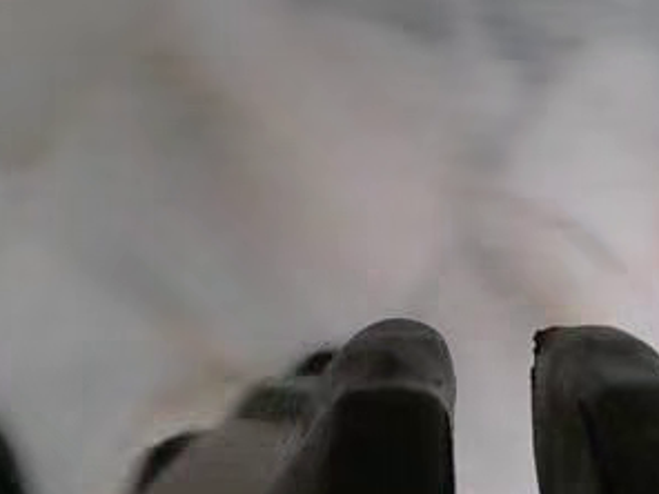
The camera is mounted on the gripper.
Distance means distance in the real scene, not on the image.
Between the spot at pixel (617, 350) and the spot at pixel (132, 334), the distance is 58.6 centimeters.
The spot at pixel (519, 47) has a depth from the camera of 61.2 centimeters.
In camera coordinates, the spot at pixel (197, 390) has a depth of 63.4 centimeters.
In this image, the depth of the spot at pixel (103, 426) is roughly 64.0 centimeters.
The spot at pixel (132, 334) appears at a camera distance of 64.1 centimeters.
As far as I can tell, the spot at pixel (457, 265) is 62.1 centimeters from the camera.
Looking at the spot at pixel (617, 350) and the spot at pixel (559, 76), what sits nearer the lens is the spot at pixel (617, 350).
